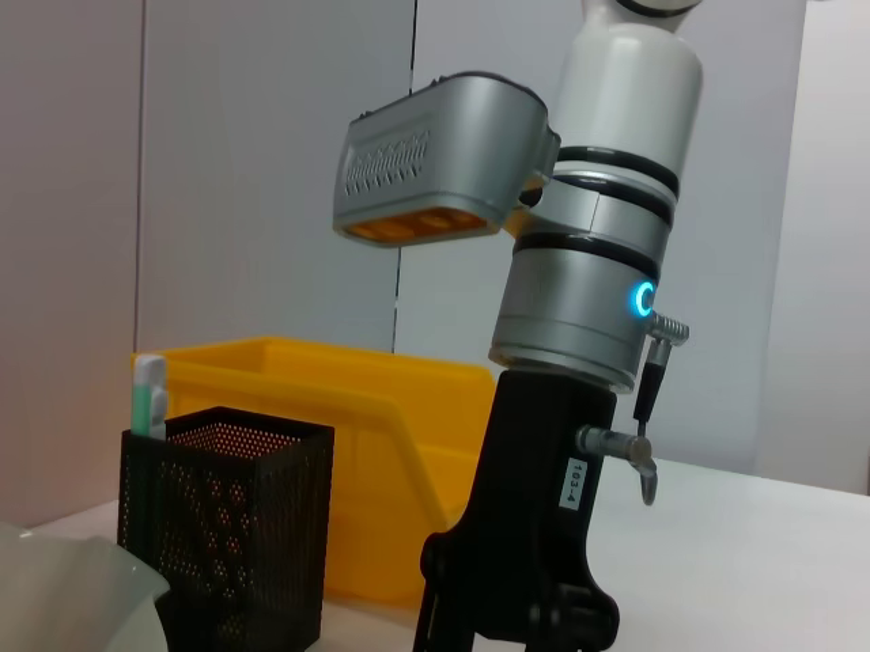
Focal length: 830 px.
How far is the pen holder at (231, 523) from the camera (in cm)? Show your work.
Actual size ≈ 9.6 cm
Edge pixels: (119, 525), (325, 536)
Size in pixels = sqrt((325 - 119)^2 + (536 - 525)^2) = 206 px
Distance from the camera = focal length * actual size / size in pixels = 830 * 9.6 / 206 = 38.7 cm
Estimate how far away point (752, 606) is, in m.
0.508
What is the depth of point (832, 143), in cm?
216.3
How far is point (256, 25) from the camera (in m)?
0.671
